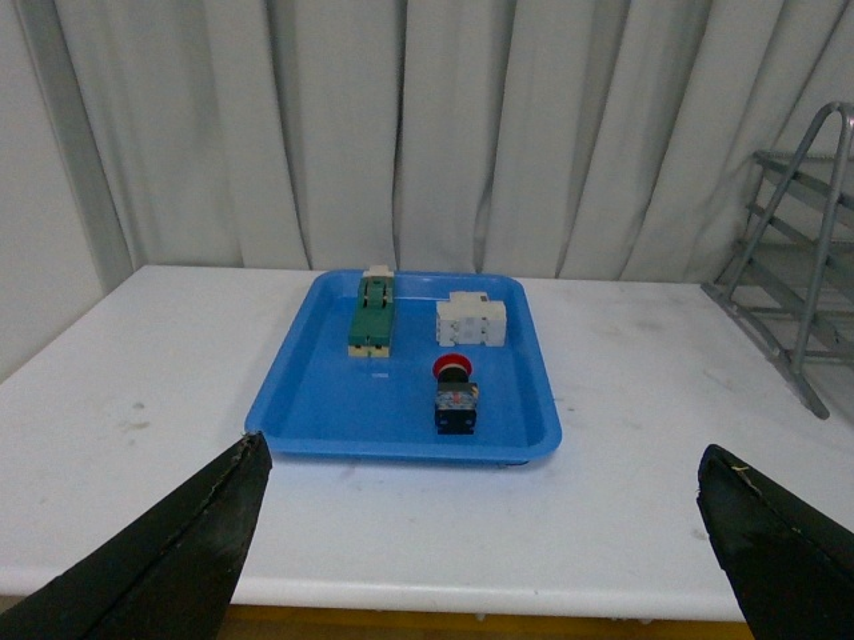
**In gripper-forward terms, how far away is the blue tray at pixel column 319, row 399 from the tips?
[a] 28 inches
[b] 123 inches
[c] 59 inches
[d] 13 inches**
[d]

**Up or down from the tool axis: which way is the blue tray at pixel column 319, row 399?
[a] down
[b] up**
[a]

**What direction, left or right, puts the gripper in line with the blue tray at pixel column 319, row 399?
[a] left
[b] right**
[a]

